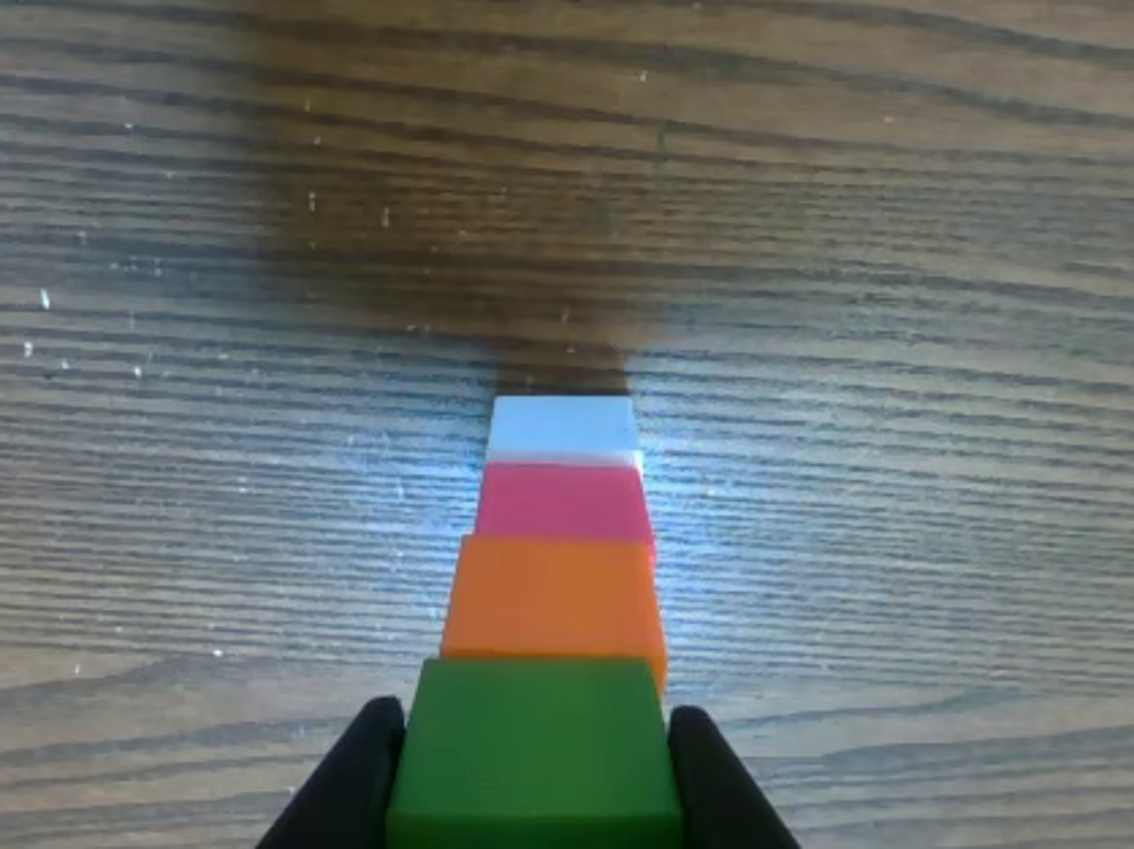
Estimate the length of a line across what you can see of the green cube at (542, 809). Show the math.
Physical size ≈ 2.6 cm
Edge pixels: (389, 809), (679, 809)
Apparent size = 679 - 389 = 290 px
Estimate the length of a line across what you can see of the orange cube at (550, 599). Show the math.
Physical size ≈ 2.6 cm
Edge pixels: (455, 583), (661, 619)
Apparent size = √((661 - 455)² + (619 - 583)²) = 209 px
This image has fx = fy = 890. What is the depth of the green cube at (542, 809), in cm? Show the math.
Depth = focal length × physical size / apparent size = 890 × 2.6 / 290 = 8.0 cm
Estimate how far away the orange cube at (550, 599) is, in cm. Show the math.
Depth = focal length × physical size / apparent size = 890 × 2.6 / 209 = 11.1 cm
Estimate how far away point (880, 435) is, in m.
0.17
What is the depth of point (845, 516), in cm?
17.9
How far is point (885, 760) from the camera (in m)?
0.21
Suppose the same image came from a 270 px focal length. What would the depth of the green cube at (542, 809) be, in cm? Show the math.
Depth = focal length × physical size / apparent size = 270 × 2.6 / 290 = 2.4 cm
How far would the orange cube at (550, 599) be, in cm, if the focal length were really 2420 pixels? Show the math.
Depth = focal length × physical size / apparent size = 2420 × 2.6 / 209 = 30.1 cm
